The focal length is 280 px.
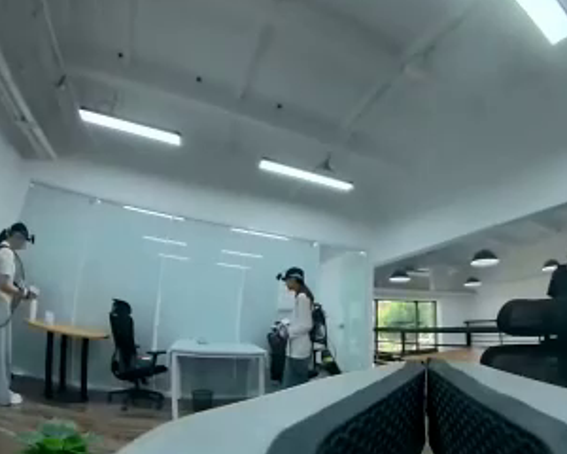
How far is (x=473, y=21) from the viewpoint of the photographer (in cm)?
194.5

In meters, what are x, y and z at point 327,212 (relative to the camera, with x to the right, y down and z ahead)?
(0.733, -0.240, 4.896)

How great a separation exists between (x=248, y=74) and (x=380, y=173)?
264.3cm

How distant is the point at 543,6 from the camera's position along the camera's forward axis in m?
0.910

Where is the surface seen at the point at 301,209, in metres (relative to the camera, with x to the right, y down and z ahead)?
(0.282, -0.291, 4.796)

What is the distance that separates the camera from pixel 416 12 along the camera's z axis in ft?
6.926

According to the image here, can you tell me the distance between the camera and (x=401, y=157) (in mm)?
4287

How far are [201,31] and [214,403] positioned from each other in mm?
4323

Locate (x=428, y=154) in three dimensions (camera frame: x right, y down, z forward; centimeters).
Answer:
(214.1, -115.8, 391.8)

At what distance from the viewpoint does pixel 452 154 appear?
3381mm

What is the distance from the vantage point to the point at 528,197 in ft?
7.072

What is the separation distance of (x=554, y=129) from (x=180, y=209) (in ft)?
15.888

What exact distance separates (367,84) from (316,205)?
2.243m

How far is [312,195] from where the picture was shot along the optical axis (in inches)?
193.48

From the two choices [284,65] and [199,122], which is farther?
[199,122]

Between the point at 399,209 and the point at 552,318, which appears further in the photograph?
the point at 399,209

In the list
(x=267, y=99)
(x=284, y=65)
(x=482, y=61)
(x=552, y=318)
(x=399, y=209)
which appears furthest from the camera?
(x=399, y=209)

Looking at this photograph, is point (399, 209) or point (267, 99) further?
point (399, 209)

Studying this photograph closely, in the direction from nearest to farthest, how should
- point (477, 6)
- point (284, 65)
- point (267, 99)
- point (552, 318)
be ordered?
point (552, 318) < point (477, 6) < point (284, 65) < point (267, 99)

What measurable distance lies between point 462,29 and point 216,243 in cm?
406.5

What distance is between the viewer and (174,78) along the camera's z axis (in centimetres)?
364.2

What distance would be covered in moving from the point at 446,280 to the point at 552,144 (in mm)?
4421

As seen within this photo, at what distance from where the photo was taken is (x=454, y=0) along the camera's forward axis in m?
1.849
